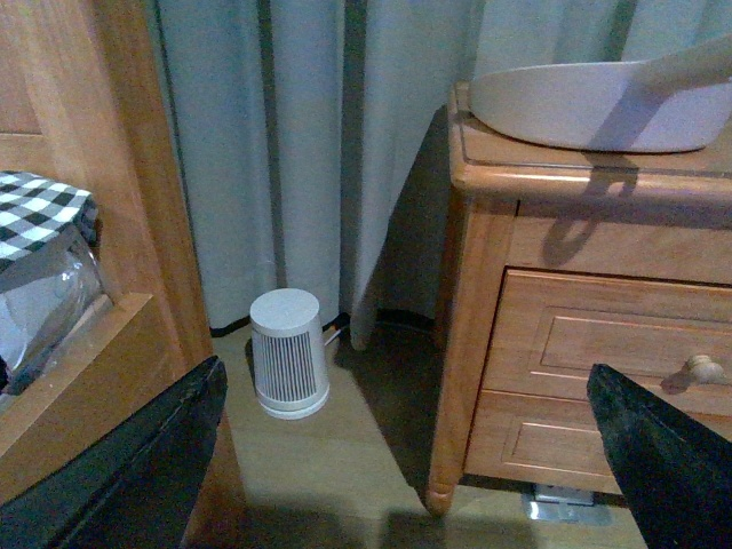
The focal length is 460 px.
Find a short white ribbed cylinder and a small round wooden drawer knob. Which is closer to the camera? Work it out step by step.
Short white ribbed cylinder: at (289, 348), depth ≈ 72.5 cm
Small round wooden drawer knob: at (705, 370), depth ≈ 40.4 cm
Depths: 40.4 < 72.5
Closer to the camera: small round wooden drawer knob
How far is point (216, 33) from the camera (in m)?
0.658
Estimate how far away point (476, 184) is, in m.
0.354
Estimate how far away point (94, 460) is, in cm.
6.9
